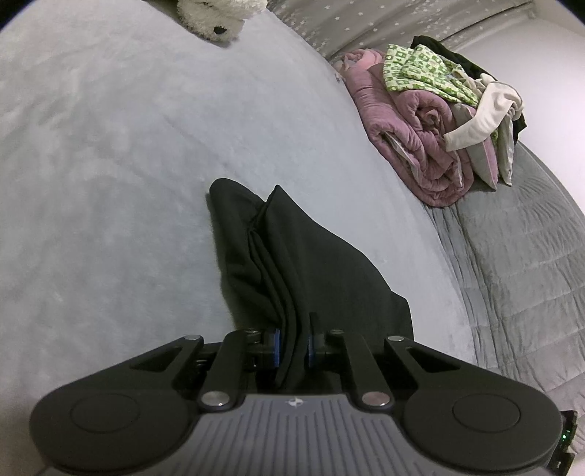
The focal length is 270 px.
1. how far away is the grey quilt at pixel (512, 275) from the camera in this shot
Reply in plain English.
71.2 centimeters, roughly.
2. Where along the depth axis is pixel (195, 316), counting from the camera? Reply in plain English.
About 13.5 centimeters.
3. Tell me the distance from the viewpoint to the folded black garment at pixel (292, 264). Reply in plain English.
Around 17.4 centimeters.
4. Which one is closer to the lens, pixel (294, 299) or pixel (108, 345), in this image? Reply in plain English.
Should be pixel (108, 345).
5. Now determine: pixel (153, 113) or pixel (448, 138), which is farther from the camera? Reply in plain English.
Pixel (448, 138) is the farther one.
